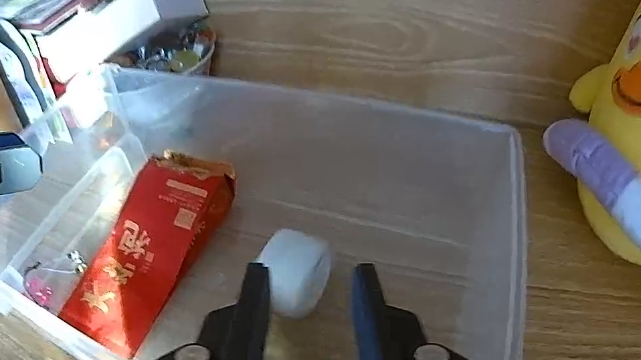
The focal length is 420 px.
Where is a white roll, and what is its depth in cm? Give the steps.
Pixel: (297, 270)
Edge pixels: (276, 314), (304, 233)
Size in the image = √((304 − 276)² + (314 − 233)²) = 86 px
Physical size ≈ 3.8 cm
Distance = focal length × physical size ÷ size in the image = 420 × 3.8 ÷ 86 = 18.6 cm
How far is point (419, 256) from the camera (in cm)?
22.0
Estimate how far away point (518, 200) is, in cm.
14.9
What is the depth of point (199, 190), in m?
0.225
